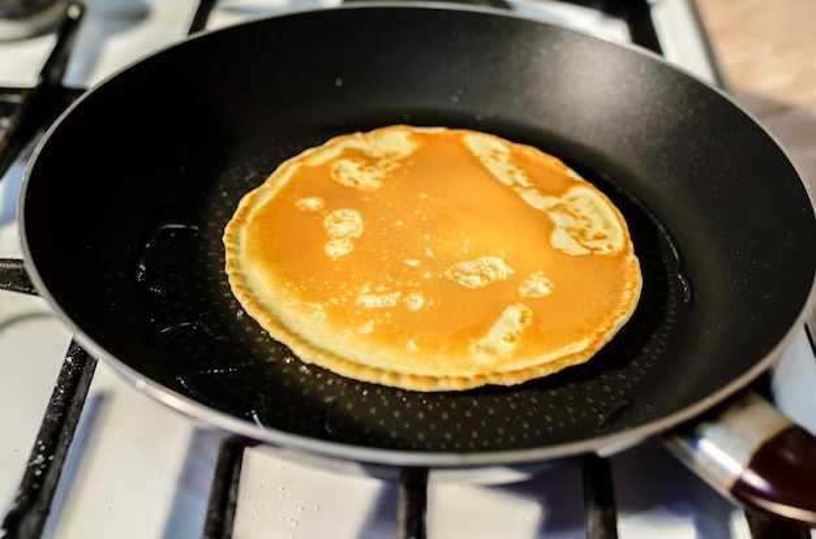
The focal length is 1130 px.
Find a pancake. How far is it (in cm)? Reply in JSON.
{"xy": [434, 258], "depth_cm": 37.9}
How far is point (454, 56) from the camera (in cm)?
45.3
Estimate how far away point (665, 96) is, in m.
0.427
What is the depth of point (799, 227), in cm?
37.0
